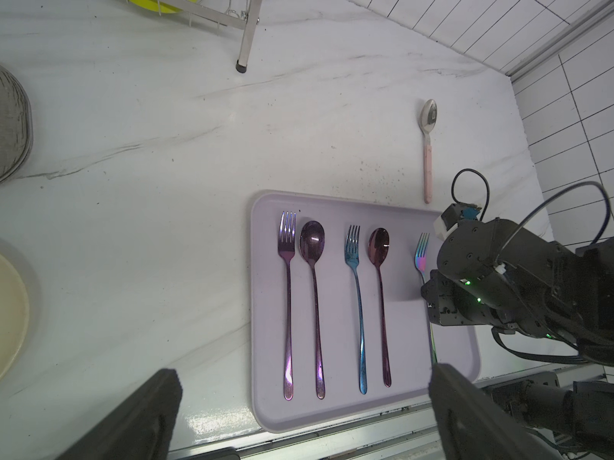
How far must you still advance to be level with the rose spoon at pixel [378, 244]? Answer in cm. Number only. 27.6
Does the TCP fall short of the purple spoon at pixel [311, 242] after 18 cm along its heading? Reply YES or NO. YES
How far ahead of your fingertips is the purple fork at pixel [288, 279], counting only the way the gripper faces? Answer in cm. Number only. 21.2
Give the along-axis distance from the fingertip plane to the blue fork at pixel [353, 246]. Answer in cm. Number only. 27.4
Looking at the image, is the rose spoon at pixel [378, 244] situated on the gripper's left or right? right
If the gripper were to line up with the blue fork at pixel [353, 246], would it shift left or right? right
